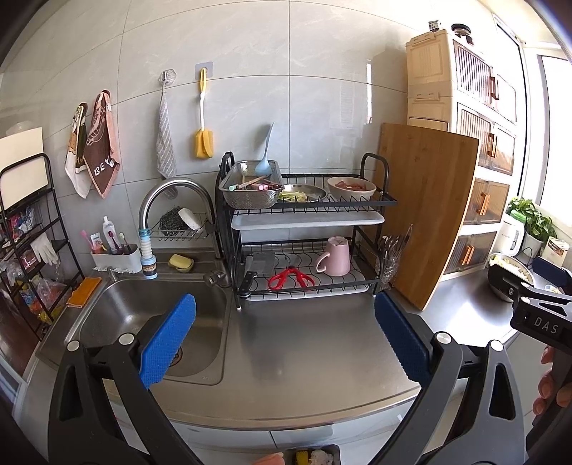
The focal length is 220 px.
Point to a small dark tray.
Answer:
[315, 455]

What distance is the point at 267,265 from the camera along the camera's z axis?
0.705m

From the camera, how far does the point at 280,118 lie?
23.51 inches

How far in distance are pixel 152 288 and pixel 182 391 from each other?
48.1 centimetres

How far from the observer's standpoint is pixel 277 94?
0.563 metres

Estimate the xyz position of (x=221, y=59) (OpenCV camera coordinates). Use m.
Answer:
(-0.195, -0.507, 0.490)

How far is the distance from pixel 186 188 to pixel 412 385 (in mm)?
827

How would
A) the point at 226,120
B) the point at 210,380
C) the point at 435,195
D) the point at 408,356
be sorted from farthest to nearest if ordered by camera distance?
1. the point at 226,120
2. the point at 435,195
3. the point at 210,380
4. the point at 408,356

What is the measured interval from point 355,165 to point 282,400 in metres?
0.692

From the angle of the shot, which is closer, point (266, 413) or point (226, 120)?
point (266, 413)

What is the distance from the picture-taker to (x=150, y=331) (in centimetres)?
7.3

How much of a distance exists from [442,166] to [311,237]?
19.75 inches

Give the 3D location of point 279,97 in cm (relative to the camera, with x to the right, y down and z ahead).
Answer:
(-2.1, -39.1, 56.7)

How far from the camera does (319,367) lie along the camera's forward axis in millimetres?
416

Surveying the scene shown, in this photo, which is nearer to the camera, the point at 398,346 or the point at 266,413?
the point at 398,346

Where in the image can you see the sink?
(142, 322)

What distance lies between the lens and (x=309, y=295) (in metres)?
0.584

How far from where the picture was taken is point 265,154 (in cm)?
59.6

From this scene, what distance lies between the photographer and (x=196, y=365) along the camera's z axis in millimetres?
590
